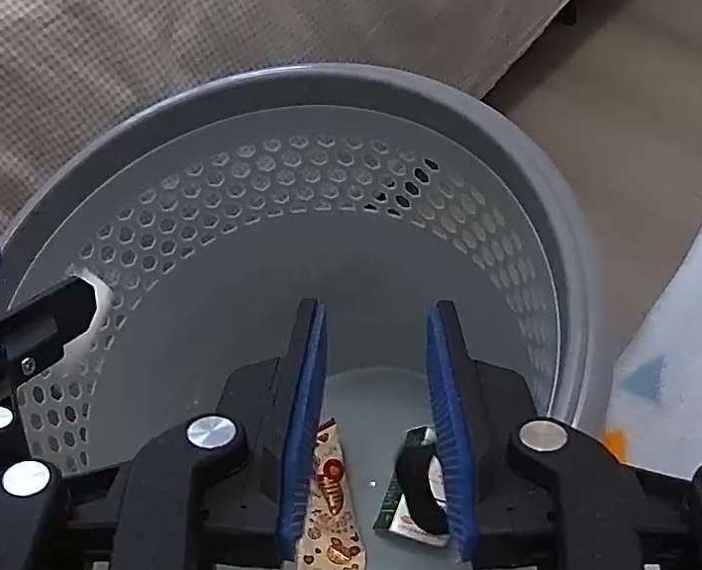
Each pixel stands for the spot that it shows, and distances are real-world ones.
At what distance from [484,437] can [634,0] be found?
1.100m

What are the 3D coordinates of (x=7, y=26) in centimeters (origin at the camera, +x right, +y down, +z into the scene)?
(-24.9, -17.1, 35.4)

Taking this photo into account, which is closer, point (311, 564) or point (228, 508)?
point (228, 508)

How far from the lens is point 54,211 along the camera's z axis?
27.1cm

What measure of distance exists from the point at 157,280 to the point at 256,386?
25.5 cm

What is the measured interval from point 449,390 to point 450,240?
8.42 inches

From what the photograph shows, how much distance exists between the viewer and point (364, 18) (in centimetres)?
55.4

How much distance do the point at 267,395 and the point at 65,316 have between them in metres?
0.098

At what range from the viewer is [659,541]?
66 mm

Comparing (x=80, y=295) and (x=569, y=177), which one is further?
(x=569, y=177)

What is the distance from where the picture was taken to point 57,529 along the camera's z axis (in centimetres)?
6.9

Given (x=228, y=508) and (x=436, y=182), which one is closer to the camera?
(x=228, y=508)

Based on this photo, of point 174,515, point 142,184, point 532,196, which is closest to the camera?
point 174,515

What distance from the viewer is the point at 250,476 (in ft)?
0.264

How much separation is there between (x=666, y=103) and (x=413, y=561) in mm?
746

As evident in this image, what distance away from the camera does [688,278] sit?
0.202 metres

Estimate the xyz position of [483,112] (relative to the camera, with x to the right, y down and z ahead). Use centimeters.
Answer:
(5.2, -6.7, 22.7)

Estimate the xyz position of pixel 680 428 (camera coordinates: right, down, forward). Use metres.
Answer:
(0.106, 0.052, 0.176)

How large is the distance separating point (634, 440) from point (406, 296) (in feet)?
0.634

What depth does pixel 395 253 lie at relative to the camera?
0.334m

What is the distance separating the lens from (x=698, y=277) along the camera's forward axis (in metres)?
0.200

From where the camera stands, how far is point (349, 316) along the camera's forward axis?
0.396 meters

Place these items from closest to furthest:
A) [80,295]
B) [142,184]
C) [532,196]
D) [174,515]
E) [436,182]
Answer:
1. [174,515]
2. [80,295]
3. [532,196]
4. [436,182]
5. [142,184]
